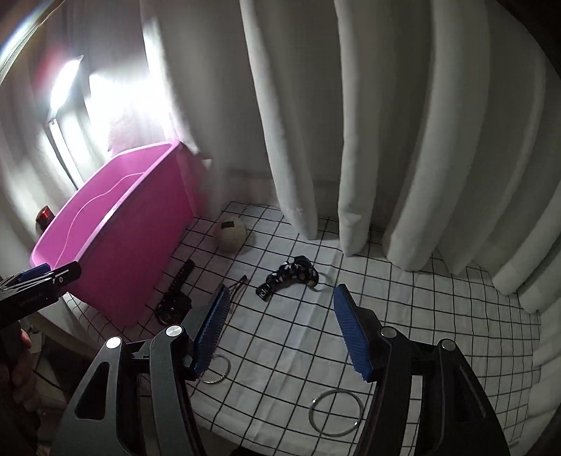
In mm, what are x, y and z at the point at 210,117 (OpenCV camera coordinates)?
(-132, -224, 336)

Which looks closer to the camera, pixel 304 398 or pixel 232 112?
pixel 304 398

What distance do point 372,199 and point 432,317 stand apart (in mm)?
226

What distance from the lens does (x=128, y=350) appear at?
0.06 m

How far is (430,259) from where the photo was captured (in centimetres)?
36.0

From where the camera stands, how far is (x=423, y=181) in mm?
229

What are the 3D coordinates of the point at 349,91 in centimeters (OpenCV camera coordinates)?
(7.4, -16.3, 18.9)

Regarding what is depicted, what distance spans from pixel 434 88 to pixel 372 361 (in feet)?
0.87

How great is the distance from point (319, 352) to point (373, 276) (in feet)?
0.53

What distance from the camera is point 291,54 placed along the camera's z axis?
226mm

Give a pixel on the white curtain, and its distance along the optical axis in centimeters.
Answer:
(385, 140), 27.6 centimeters

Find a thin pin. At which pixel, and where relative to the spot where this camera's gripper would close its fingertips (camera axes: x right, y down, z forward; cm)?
[240, 285], offset (-7.3, 4.3, 23.0)

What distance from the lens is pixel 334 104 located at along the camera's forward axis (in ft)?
0.90

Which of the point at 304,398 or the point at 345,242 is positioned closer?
the point at 304,398

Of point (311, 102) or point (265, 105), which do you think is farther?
point (311, 102)

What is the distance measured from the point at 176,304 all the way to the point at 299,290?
19.7cm

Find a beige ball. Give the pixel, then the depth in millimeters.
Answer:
(230, 229), 390 millimeters

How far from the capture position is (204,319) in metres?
0.09

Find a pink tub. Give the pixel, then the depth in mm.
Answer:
(116, 241), 245 mm

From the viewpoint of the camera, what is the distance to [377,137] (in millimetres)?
232

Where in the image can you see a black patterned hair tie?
(288, 276)

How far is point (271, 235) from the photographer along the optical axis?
0.43 metres

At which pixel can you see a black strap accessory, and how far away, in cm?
(175, 294), 31.1 cm
